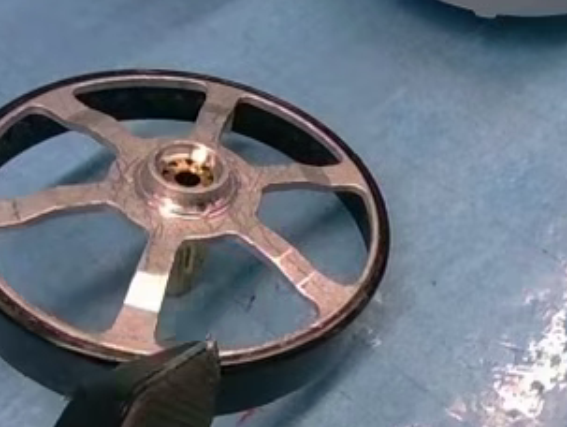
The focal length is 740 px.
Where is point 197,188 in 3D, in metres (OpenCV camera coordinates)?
(-0.016, -0.004, 0.145)

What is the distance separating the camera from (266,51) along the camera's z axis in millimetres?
217

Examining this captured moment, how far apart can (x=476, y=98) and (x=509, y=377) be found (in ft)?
0.28

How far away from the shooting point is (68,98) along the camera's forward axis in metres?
0.17

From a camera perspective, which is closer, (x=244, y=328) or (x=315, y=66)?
(x=244, y=328)

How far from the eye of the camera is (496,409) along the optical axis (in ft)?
0.49

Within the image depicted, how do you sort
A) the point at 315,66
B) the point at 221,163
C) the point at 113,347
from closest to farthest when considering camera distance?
1. the point at 113,347
2. the point at 221,163
3. the point at 315,66

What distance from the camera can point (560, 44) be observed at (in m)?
0.21

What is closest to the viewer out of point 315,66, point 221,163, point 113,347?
point 113,347

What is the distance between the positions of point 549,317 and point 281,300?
61 millimetres

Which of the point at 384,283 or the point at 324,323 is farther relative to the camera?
the point at 384,283

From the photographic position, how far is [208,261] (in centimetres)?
17.5

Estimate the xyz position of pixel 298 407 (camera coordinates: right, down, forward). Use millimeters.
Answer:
(3, 41, 152)

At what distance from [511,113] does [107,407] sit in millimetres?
152

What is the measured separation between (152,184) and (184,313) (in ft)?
0.12

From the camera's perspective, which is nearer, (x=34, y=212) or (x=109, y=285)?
(x=34, y=212)

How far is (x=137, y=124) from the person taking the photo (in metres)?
0.20

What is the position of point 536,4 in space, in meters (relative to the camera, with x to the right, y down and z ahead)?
(0.072, -0.059, 0.205)

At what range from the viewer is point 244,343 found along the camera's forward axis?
0.530 feet

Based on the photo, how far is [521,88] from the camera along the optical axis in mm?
205

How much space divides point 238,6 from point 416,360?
0.412 ft

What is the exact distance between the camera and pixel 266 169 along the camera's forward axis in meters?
0.16

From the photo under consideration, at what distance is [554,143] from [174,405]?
0.14 meters
